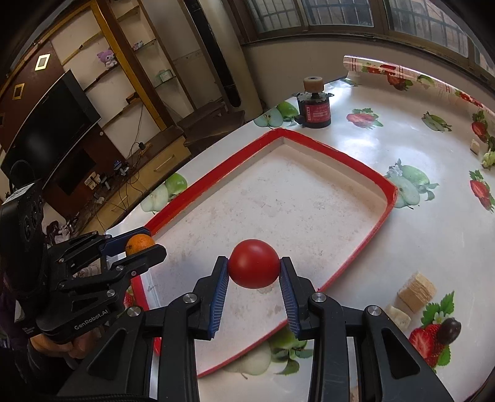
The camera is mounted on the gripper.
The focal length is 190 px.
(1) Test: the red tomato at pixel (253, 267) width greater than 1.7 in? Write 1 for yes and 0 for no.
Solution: 0
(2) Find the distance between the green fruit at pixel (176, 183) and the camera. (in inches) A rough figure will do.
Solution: 12 in.
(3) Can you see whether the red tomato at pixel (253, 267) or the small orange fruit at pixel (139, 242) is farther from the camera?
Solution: The small orange fruit.
